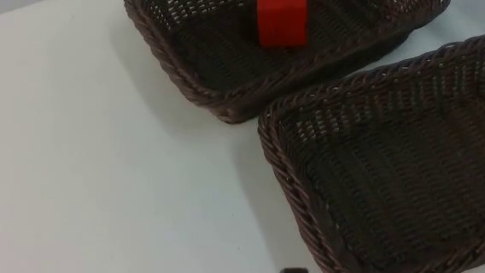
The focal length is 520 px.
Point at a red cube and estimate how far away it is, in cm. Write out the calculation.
Pixel: (282, 0)
Opposite edges: (257, 12), (306, 10)
Size in the image = √((306 - 257)² + (12 - 10)²) = 49 px
Actual size ≈ 4.8 cm
Distance = focal length × actual size / size in the image = 520 × 4.8 / 49 = 50.9 cm
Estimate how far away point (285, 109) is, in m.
0.45
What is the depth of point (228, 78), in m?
0.53
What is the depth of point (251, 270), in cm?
43.4
